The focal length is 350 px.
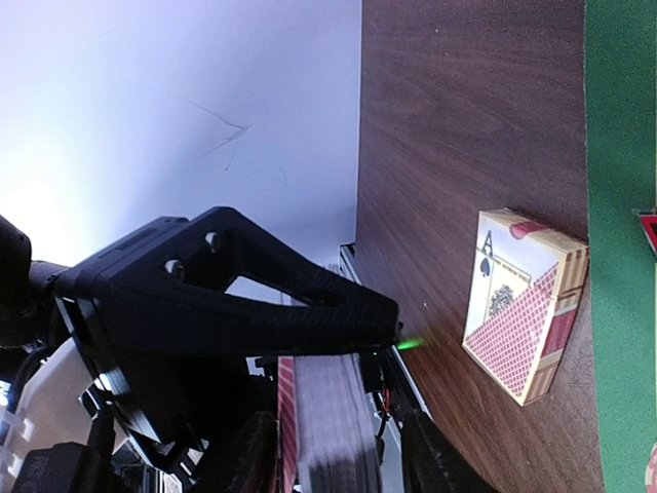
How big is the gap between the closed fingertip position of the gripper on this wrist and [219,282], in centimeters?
6.5

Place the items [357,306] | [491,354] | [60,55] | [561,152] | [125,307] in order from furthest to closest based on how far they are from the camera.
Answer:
[60,55] → [491,354] → [561,152] → [357,306] → [125,307]

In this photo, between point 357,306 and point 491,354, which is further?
point 491,354

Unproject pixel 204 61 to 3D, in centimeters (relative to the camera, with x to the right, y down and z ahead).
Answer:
(-16.1, -22.9, 37.5)

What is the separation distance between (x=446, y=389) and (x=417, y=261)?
12.1 cm

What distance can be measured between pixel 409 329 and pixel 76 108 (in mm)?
510

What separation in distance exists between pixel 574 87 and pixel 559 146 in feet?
0.097

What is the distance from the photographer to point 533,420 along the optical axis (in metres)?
0.169

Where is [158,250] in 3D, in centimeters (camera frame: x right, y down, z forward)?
(-5.7, 0.2, 10.4)

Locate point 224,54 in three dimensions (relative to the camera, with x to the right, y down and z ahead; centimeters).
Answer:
(-13.6, -23.5, 37.6)

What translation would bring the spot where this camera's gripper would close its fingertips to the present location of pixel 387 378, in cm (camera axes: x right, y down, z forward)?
(6.3, 10.7, 30.2)

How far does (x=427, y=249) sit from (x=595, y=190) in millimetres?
179

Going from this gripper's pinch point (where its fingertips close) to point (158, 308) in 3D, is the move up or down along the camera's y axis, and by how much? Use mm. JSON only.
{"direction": "up", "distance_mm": 37}

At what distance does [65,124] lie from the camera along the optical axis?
0.367m

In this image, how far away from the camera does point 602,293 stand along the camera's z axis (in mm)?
121

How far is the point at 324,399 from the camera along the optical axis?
82 mm

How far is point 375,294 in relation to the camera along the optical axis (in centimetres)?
11.0

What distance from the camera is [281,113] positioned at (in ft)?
1.406

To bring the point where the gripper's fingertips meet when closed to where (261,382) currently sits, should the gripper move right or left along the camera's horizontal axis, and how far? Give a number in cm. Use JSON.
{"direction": "left", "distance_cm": 3.5}

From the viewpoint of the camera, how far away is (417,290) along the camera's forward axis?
322 millimetres

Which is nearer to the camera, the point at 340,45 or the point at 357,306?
the point at 357,306

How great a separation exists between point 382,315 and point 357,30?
0.400m

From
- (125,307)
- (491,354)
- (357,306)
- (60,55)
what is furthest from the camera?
(60,55)

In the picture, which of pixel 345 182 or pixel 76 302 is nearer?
pixel 76 302

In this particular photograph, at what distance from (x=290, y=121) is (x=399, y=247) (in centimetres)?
22.2

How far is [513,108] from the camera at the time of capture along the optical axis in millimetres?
163

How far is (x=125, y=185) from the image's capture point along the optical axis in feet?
1.451
